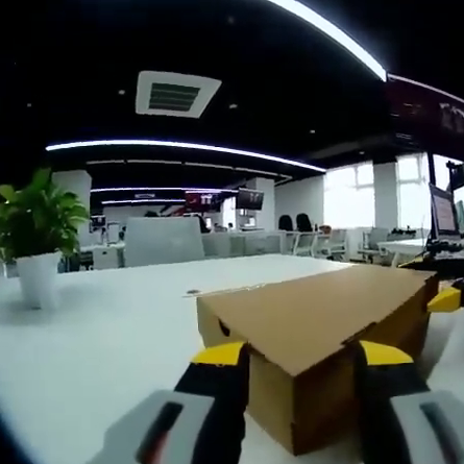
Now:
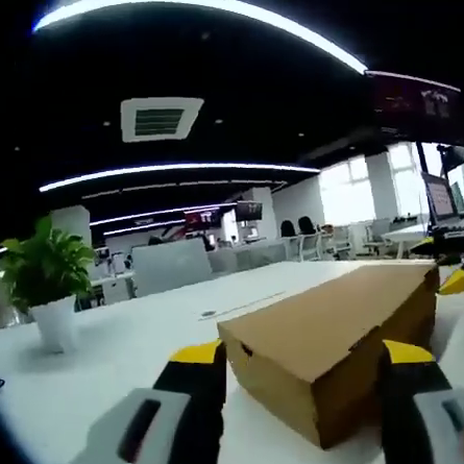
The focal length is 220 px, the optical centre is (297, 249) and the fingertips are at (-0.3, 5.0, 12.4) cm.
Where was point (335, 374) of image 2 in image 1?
[321, 370]
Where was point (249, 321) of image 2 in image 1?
[232, 301]
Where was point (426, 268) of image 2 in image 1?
[427, 274]
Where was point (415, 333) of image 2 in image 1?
[408, 342]
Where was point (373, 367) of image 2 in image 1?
[351, 369]
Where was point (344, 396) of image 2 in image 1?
[328, 397]
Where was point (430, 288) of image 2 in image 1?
[428, 295]
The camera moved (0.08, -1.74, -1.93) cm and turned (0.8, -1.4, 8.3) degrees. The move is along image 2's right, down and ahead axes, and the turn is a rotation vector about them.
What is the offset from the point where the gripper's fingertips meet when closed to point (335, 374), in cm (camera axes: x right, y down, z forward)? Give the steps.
Match in image 1: (321, 370)
Lens distortion: too large to triangulate
Depth ≈ 12.7 cm
Right of the camera ≈ 2.5 cm
Down from the camera ≈ 8.3 cm
Offset = (right, down, depth) − fingertips = (2.5, 8.3, 12.7) − (-0.3, 5.0, 12.4) = (2.8, 3.3, 0.3) cm
Between the fingers? no
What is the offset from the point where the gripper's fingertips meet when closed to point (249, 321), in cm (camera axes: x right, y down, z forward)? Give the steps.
Match in image 1: (232, 301)
Lens distortion: small
Without the rotation = (232, 301) rotated by (-0.8, 1.4, -8.3) degrees = (246, 312)
Shift in y = 312 − 321 = -9 px, too small to triangulate
Depth ≈ 22.3 cm
Right of the camera ≈ -5.2 cm
Down from the camera ≈ 7.8 cm
Offset = (right, down, depth) − fingertips = (-5.2, 7.8, 22.3) − (-0.3, 5.0, 12.4) = (-4.9, 2.8, 9.9) cm
Between the fingers? no
